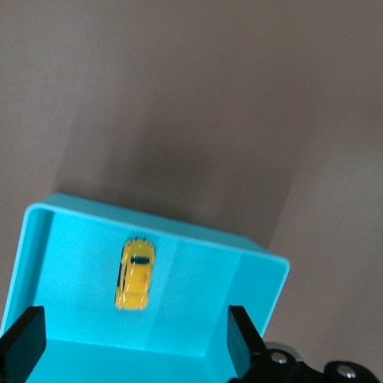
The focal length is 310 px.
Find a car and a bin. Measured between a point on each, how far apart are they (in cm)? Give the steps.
Car: pixel (135, 274), depth ≈ 40.6 cm
Bin: pixel (259, 280), depth ≈ 41.8 cm
Offset across the image ≈ 16.7 cm
Depth offset = 41.8 - 40.6 = 1.2 cm
Total distance = sqrt(offset across the image^2 + depth offset^2) = sqrt(16.7^2 + 1.2^2) = 16.7 cm
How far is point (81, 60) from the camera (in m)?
0.373
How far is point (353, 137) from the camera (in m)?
0.462
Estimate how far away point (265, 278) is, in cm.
40.6
